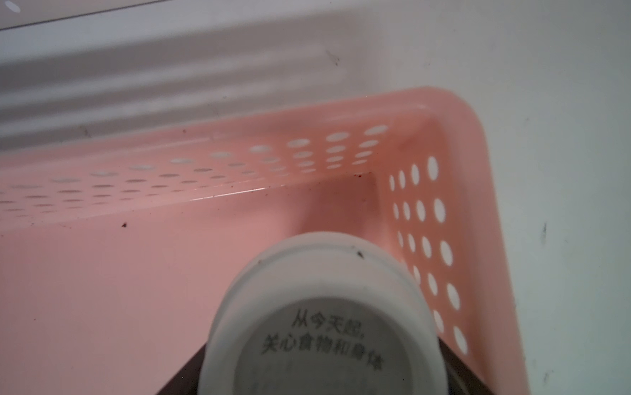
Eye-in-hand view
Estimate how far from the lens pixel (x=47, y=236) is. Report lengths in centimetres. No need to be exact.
16 centimetres.

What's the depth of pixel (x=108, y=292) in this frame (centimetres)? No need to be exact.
Maybe 15 centimetres.

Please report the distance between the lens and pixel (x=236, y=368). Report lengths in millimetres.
Somewhere near 61 millimetres.

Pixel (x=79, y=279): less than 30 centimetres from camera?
yes

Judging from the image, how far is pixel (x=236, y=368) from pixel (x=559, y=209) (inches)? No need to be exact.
Straight line: 8 inches.

